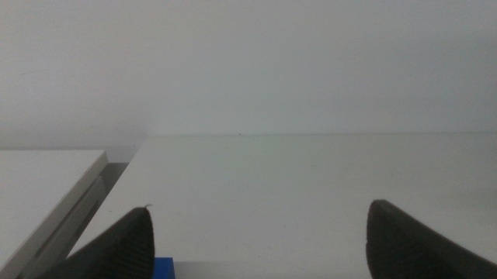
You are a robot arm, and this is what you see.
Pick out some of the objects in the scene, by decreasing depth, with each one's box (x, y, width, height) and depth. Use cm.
- white table: [0, 150, 107, 129], 48.0 cm
- white table: [73, 134, 424, 145], 45.1 cm

